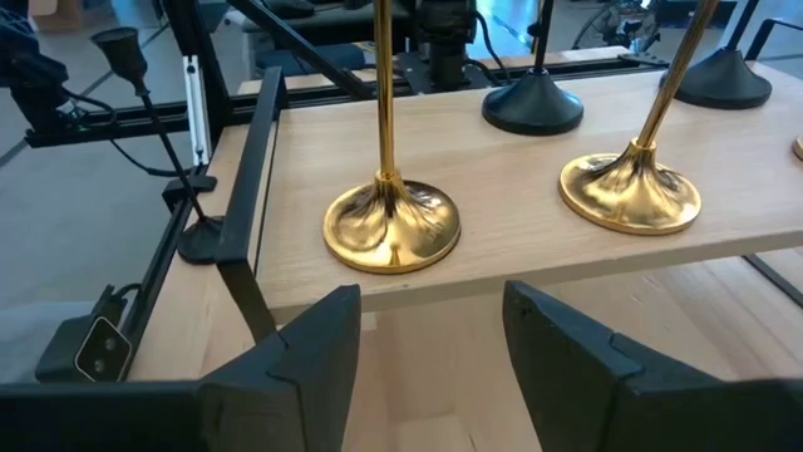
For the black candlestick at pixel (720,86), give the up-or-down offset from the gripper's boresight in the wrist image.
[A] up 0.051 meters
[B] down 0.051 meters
A
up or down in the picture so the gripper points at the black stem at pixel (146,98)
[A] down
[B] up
B
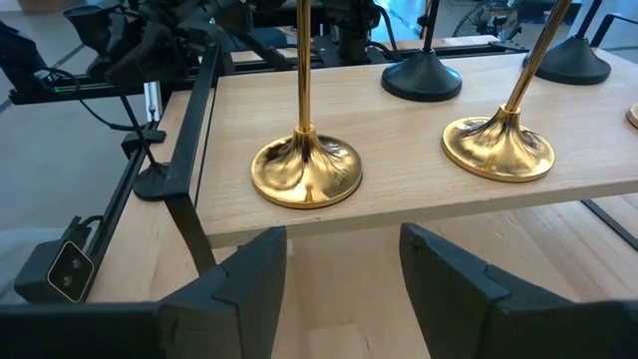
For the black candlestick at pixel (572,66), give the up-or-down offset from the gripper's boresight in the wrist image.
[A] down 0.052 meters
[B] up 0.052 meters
B
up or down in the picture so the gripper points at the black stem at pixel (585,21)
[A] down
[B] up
B
